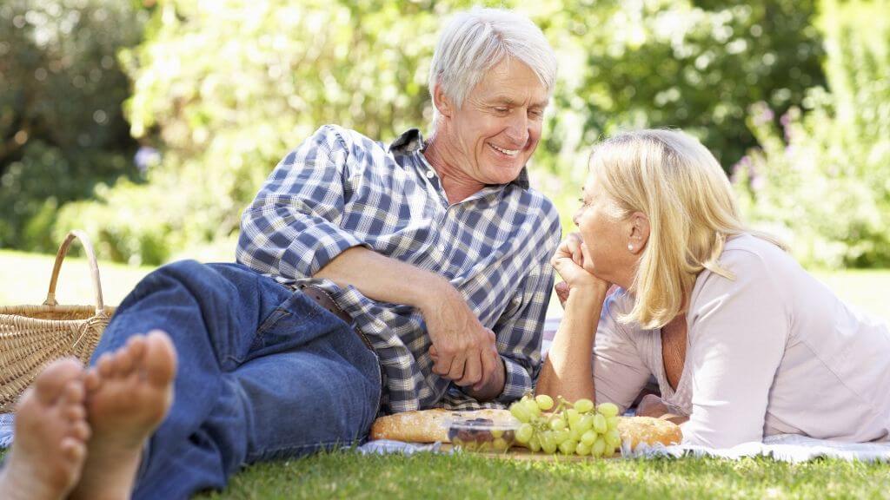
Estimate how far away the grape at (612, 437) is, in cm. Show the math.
Edge pixels: (608, 421), (615, 451)
Physical size ≈ 9.0 cm
Size in the image = √((615 - 608)² + (451 - 421)²) = 31 px
Focal length ≈ 960 px
Depth = focal length × physical size / size in the image = 960 × 9.0 / 31 = 278.7 cm
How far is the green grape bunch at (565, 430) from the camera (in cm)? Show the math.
Edge pixels: (509, 410), (619, 419)
Physical size ≈ 33.4 cm
Size in the image = √((619 - 509)² + (419 - 410)²) = 110 px
Depth = focal length × physical size / size in the image = 960 × 33.4 / 110 = 291.5 cm
